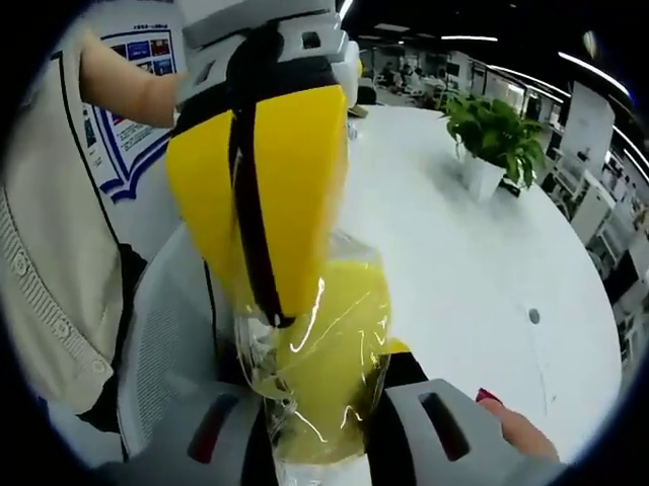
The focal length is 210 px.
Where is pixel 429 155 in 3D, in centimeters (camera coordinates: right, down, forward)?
(41.7, -34.1, 74.3)

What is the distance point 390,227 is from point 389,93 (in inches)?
228.19

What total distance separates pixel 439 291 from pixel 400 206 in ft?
0.832

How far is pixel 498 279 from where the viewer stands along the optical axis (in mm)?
349

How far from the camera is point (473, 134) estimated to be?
44.4cm

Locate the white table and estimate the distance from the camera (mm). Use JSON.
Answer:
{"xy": [477, 253], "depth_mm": 404}

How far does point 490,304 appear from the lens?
31.7 centimetres

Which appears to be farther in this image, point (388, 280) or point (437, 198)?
point (437, 198)

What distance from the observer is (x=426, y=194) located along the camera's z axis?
55.7 cm

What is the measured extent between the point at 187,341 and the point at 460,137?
0.838 meters

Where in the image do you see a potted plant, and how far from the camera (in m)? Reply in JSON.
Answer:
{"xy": [494, 137], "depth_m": 0.371}

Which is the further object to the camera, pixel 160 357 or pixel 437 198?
pixel 437 198

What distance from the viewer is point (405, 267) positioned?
15.62 inches

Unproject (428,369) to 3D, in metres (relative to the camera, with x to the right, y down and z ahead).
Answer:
(0.159, 0.202, 0.260)

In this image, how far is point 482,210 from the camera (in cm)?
50.5

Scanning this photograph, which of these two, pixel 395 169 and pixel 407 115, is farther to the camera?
pixel 407 115

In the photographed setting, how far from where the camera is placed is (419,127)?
1.023 meters

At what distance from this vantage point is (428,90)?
3.980 metres

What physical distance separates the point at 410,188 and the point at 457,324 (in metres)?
0.406

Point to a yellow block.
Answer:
(327, 367)
